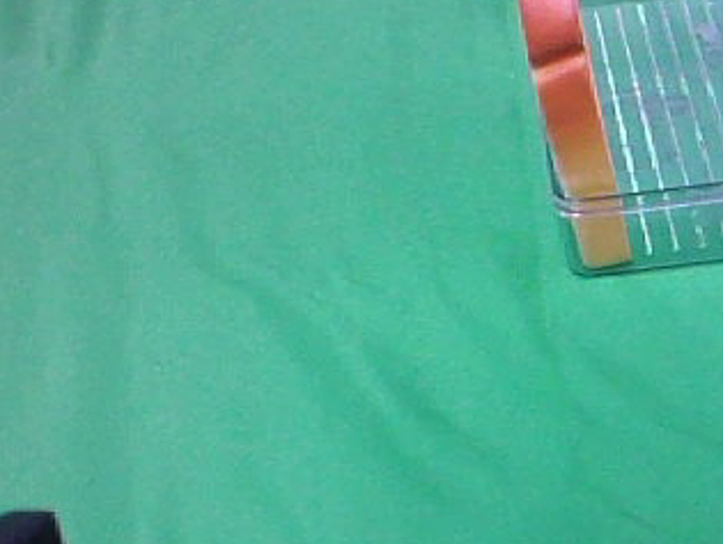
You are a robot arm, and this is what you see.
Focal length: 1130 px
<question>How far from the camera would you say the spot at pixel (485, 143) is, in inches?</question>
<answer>20.1</answer>
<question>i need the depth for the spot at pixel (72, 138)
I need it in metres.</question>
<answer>0.554</answer>
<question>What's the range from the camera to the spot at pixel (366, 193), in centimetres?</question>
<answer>50.2</answer>
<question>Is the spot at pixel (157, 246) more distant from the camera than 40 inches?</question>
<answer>no</answer>
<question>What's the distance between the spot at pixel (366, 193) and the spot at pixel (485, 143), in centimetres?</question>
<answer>5.9</answer>
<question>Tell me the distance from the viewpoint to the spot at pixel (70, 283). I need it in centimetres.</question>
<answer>49.5</answer>
